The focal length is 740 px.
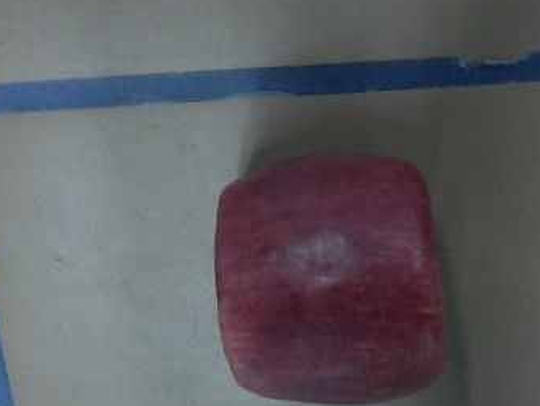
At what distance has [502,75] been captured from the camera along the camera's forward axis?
9.45 inches

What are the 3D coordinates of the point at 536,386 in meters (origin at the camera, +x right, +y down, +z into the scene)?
(0.100, 0.069, 0.272)

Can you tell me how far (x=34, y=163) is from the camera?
261mm

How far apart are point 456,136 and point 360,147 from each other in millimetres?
33

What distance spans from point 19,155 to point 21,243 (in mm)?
32

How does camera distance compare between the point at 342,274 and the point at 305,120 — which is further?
the point at 305,120

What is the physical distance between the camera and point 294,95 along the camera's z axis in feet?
0.811

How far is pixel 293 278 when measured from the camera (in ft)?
0.653

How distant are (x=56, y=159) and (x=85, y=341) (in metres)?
0.069

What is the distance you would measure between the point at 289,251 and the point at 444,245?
82 mm

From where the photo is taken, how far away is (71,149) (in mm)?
258

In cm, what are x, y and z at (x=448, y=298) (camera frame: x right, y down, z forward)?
(6.5, 3.5, 26.5)

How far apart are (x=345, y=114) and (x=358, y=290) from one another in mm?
73

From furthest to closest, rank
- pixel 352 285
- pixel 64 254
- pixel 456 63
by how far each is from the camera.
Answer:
1. pixel 64 254
2. pixel 456 63
3. pixel 352 285

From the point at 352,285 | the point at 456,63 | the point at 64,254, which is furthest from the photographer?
the point at 64,254

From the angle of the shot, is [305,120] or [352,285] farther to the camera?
[305,120]

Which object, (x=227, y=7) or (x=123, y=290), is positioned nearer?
(x=227, y=7)

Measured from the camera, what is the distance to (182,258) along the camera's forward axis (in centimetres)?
26.7

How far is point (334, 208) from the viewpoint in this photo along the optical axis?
0.201m

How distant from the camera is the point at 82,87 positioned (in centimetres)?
25.1

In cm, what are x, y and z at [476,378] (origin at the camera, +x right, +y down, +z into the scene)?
(7.8, 6.6, 27.3)

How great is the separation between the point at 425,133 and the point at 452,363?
0.089 meters

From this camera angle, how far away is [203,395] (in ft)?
0.930
